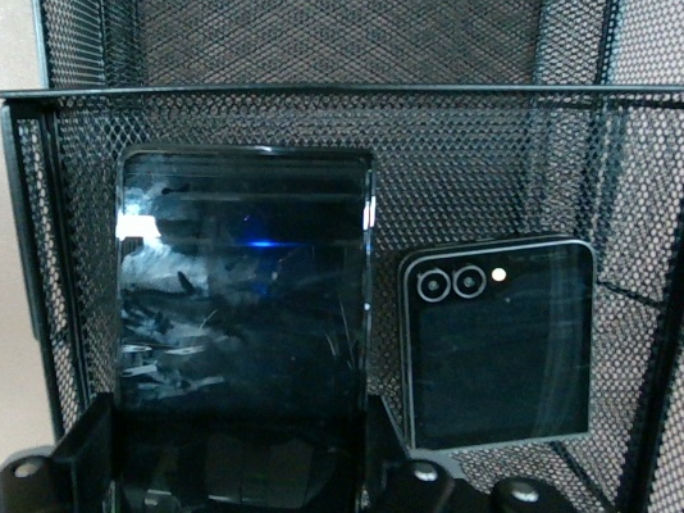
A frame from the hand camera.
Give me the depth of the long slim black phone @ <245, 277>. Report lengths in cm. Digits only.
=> 13.9
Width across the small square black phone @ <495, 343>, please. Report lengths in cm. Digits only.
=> 7.3
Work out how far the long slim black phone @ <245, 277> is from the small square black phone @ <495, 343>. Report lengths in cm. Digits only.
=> 10.5
